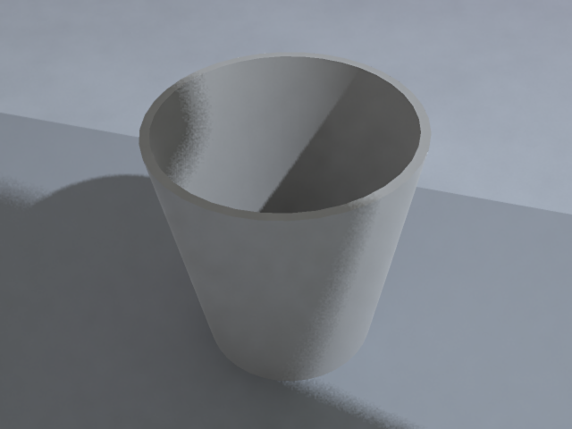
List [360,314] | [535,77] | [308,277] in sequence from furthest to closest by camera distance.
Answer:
[535,77] → [360,314] → [308,277]

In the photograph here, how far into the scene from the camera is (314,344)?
0.761ft

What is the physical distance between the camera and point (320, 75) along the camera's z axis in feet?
0.806

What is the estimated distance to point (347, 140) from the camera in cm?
25.3

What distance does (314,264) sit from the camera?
19.7 cm

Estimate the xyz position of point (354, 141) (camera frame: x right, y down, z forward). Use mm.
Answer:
(24, -26, 251)

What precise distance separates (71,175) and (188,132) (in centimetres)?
12.3

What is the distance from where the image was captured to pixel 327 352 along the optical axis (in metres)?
0.239

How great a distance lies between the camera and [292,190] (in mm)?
273

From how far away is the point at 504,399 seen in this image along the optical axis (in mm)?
242

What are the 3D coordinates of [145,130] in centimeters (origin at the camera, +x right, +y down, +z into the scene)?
(-4.2, -2.5, 21.3)

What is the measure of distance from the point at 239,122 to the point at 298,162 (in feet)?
0.092

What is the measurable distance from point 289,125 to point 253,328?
0.077 metres

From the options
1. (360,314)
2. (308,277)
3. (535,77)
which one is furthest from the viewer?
(535,77)

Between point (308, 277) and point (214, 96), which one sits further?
point (214, 96)

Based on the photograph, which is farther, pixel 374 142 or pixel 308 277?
pixel 374 142

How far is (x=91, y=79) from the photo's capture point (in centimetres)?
40.6

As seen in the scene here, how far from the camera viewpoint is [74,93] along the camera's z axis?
395 mm

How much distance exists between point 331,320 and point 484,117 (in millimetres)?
190

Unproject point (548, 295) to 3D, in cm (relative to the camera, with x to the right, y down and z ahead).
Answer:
(10.2, 3.1, 27.6)

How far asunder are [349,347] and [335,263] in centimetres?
5.8

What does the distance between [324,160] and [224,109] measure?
0.042m

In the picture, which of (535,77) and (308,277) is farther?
(535,77)
